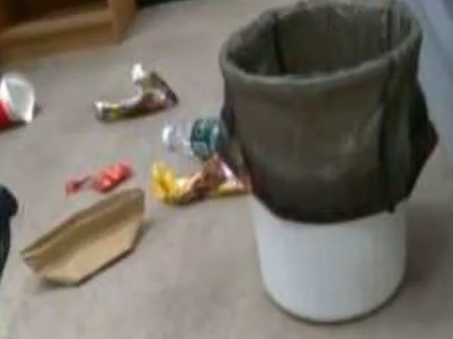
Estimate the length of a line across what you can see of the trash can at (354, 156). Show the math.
Real size: about 23.3 cm
Edges: (246, 172), (435, 145)
Apparent size = sqrt((435 - 246)^2 + (172 - 145)^2) = 191 px
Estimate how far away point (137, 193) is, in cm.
105.5
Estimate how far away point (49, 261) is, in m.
0.982
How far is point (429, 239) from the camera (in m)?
0.914
